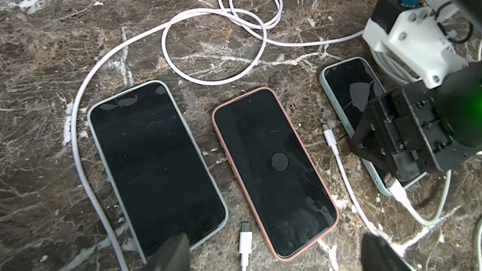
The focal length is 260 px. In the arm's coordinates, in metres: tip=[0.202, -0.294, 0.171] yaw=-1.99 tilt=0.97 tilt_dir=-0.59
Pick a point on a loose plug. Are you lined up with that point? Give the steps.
Loose plug: at (246, 237)
Where the gripper would land if lowered vertically: (231, 245)
Gap right in the picture ≈ 0.012 m
Gap up in the picture ≈ 0.007 m
Picture right, in the arm's axes = (cos(yaw), sin(yaw)) = (cos(-1.99), sin(-1.99)) = (-0.407, -0.913)
Picture up, in the arm's axes = (-sin(yaw), cos(yaw)) = (0.913, -0.407)
Move = gap right * picture right + gap up * picture up = 0.012 * (-0.407, -0.913) + 0.007 * (0.913, -0.407) = (0.002, -0.014) m
Target = tip + move = (0.202, -0.294) + (0.002, -0.014) = (0.204, -0.308) m
Length of the move = sqrt(0.002^2 + (-0.014)^2) = 0.014 m
Lined up (within 0.02 m)? 0.014 < 0.02, so yes
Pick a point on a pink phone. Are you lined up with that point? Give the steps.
Pink phone: at (273, 173)
Where the gripper would land if lowered vertically: (231, 245)
Gap right in the picture ≈ 0.036 m
Gap up in the picture ≈ 0.060 m
Picture right, in the arm's axes = (cos(yaw), sin(yaw)) = (cos(-1.99), sin(-1.99)) = (-0.407, -0.913)
Picture up, in the arm's axes = (-sin(yaw), cos(yaw)) = (0.913, -0.407)
Move = gap right * picture right + gap up * picture up = 0.036 * (-0.407, -0.913) + 0.060 * (0.913, -0.407) = (0.040, -0.057) m
Target = tip + move = (0.202, -0.294) + (0.040, -0.057) = (0.242, -0.351) m
Length of the move = sqrt(0.040^2 + (-0.057)^2) = 0.070 m
Lined up (within 0.02 m)? 0.070 >= 0.02, so no
